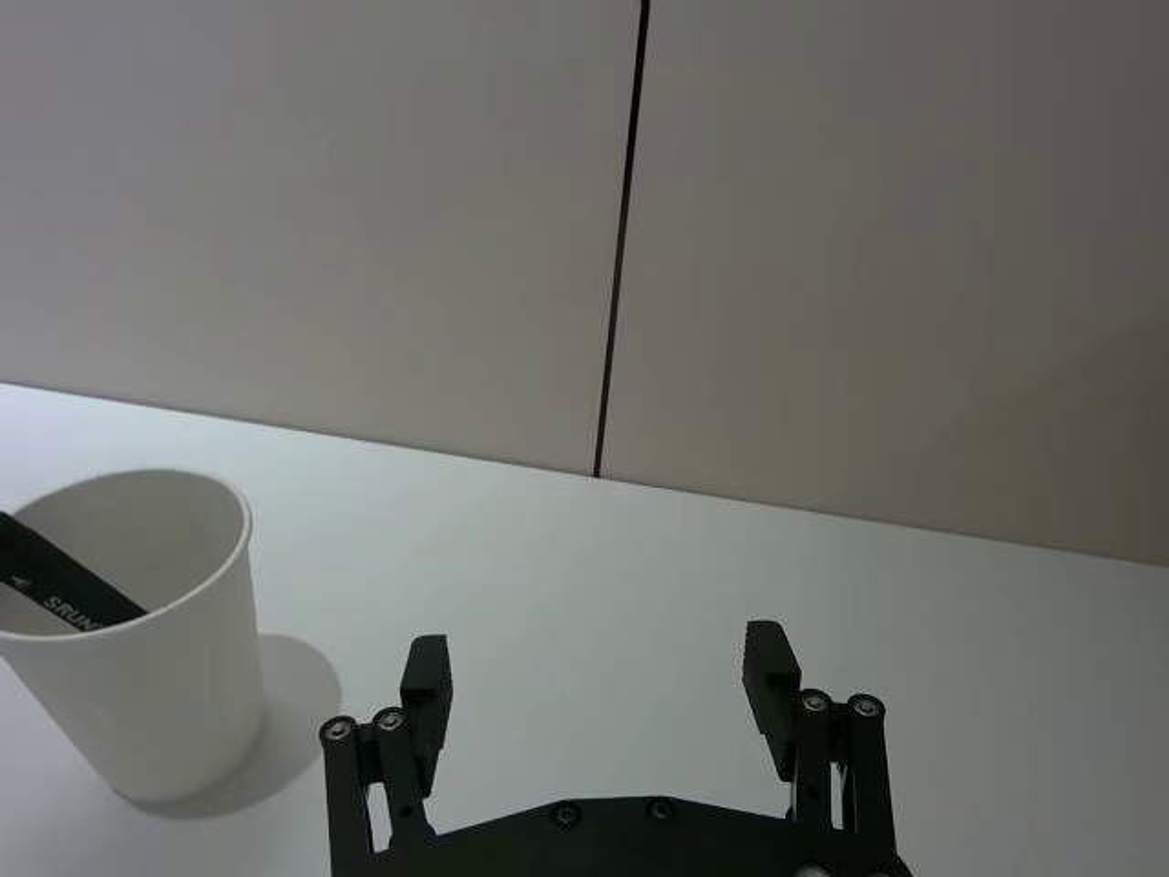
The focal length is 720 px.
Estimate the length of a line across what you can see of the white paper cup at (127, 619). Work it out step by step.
True size ~ 12.9 cm
Endpoints: (118, 474), (140, 799)
Size in the image = sqrt((140 - 118)**2 + (799 - 474)**2) = 326 px
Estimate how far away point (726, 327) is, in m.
0.414
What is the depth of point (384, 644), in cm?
36.6
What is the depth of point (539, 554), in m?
0.426
